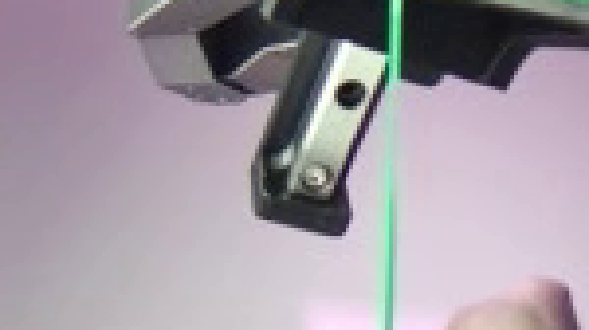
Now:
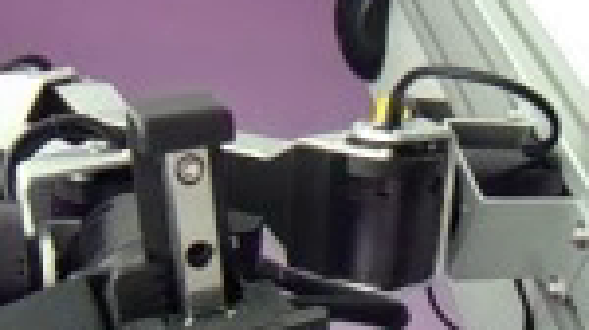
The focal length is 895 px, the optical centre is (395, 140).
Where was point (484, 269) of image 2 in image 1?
out of view
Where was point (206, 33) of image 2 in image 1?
out of view
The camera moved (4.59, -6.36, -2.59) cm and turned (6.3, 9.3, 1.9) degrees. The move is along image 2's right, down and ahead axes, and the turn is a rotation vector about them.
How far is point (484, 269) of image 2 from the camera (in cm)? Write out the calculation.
Same point in image 1: out of view, so can't triangulate
Depth ≈ 46.3 cm
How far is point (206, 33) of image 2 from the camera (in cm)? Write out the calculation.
Same point in image 1: out of view, so can't triangulate
Depth ≈ 250.2 cm
